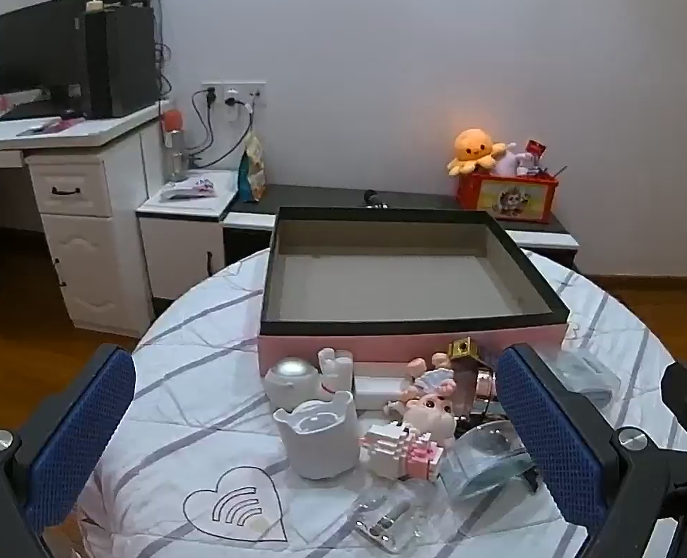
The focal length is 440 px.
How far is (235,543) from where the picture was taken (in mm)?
231

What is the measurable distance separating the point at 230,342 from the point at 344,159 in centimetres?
128.9

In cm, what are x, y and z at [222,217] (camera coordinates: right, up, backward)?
(-38.4, 19.2, -133.4)

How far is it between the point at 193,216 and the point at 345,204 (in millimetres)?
516

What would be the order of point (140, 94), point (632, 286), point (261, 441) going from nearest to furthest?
1. point (261, 441)
2. point (140, 94)
3. point (632, 286)

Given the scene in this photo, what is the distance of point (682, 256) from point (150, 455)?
238.4 centimetres

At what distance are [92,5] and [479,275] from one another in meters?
1.348

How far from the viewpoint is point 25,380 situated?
1.152m

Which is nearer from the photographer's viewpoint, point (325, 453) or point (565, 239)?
point (325, 453)

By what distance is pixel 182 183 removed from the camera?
1456 mm

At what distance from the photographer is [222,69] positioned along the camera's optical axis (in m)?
1.410

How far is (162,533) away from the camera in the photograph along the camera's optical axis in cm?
22.9

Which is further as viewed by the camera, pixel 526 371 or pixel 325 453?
pixel 325 453

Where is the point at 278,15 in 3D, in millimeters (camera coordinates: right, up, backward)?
(-216, 911, -1305)

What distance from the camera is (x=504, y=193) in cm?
139.6

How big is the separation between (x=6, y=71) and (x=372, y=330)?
6.140 ft

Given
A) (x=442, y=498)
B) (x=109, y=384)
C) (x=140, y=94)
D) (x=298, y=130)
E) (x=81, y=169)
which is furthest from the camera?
(x=298, y=130)

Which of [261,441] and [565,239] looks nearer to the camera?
[261,441]

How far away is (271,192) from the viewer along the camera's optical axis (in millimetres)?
1549

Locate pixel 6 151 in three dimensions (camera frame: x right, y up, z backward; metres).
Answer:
(-1.065, 0.370, -1.032)

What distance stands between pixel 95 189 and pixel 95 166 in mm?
74

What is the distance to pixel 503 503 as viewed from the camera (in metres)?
0.264

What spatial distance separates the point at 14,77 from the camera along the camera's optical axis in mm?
1252
